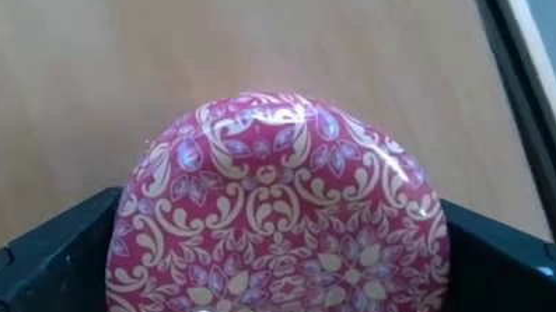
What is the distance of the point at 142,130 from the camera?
101 mm

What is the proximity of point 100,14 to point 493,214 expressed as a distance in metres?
0.110

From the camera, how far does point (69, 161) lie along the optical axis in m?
0.099

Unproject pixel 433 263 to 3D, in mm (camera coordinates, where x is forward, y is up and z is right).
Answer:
(81, -18, 26)

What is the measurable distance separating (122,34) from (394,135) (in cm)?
6.9

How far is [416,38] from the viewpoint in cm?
11.0

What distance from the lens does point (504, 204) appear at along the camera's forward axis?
126 millimetres

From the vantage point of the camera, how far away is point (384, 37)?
108mm

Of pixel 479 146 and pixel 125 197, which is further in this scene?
pixel 479 146

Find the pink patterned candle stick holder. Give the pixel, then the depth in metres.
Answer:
(280, 239), 0.075 metres

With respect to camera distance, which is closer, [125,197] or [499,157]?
[125,197]

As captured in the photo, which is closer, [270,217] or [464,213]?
[270,217]

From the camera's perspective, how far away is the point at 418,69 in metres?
0.112

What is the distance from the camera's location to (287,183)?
7.3 centimetres

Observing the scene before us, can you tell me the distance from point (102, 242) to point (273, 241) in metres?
0.034

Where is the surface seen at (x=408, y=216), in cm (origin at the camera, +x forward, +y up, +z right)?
(7.8, -1.0, 2.1)

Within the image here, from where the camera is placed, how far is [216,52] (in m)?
0.100

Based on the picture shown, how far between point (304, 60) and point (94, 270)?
2.50 inches
